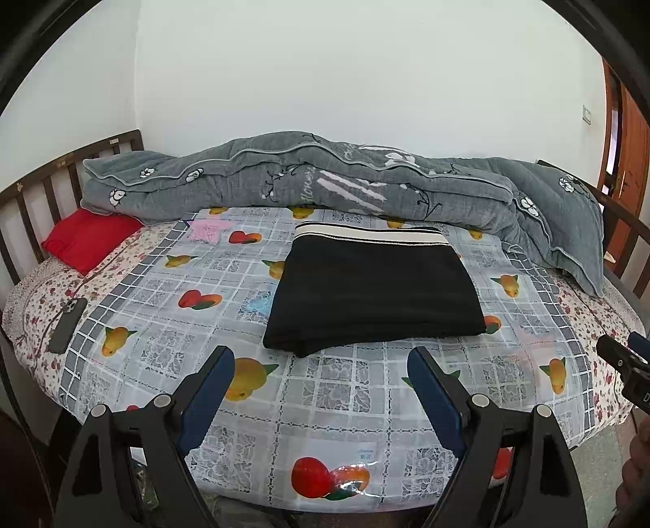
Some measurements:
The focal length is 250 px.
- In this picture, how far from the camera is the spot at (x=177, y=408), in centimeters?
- 6.6 centimeters
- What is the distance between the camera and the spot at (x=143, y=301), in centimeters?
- 38.4 centimeters
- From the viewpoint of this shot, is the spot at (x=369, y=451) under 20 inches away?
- yes
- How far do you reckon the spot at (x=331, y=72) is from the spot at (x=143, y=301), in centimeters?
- 89.1 centimeters
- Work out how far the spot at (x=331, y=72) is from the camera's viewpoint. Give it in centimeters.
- 64.5 centimeters
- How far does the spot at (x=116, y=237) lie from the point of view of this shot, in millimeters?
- 561 millimeters
